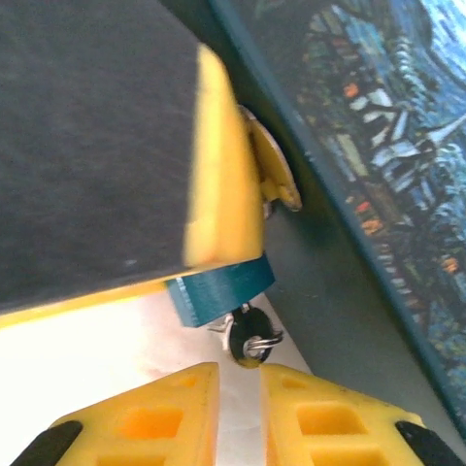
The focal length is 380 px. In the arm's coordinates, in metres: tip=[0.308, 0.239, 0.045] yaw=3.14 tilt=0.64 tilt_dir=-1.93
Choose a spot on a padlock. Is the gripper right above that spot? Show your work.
Padlock: at (218, 288)
Spot straight below the gripper: (212, 356)
Gap right in the picture ≈ -0.009 m
Gap up in the picture ≈ 0.022 m
Picture right, in the arm's axes = (cos(yaw), sin(yaw)) = (cos(3.14), sin(3.14)) = (-1.000, 0.002)
Picture up, in the arm's axes = (-sin(yaw), cos(yaw)) = (-0.002, -1.000)
Move = gap right × picture right + gap up × picture up = -0.009 × (-1.000, 0.002) + 0.022 × (-0.002, -1.000) = (0.009, -0.022) m
Goal = tip + move = (0.308, 0.239) + (0.009, -0.022) = (0.317, 0.217) m
Distance to move = √(0.009² + (-0.022)²) = 0.024 m
Lined up (within 0.02 m)? 0.024 ≥ 0.02, so no
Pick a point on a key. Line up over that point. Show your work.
Key: at (250, 337)
Spot straight below the gripper: (212, 356)
Gap right in the picture ≈ 0.002 m
Gap up in the picture ≈ 0.011 m
Picture right, in the arm's axes = (cos(yaw), sin(yaw)) = (cos(3.14), sin(3.14)) = (-1.000, 0.002)
Picture up, in the arm's axes = (-sin(yaw), cos(yaw)) = (-0.002, -1.000)
Move = gap right × picture right + gap up × picture up = 0.002 × (-1.000, 0.002) + 0.011 × (-0.002, -1.000) = (-0.002, -0.011) m
Goal = tip + move = (0.308, 0.239) + (-0.002, -0.011) = (0.306, 0.228) m
Distance to move = √((-0.002)² + (-0.011)²) = 0.011 m
Lined up before moving (within 0.02 m)? 0.011 < 0.02, so yes
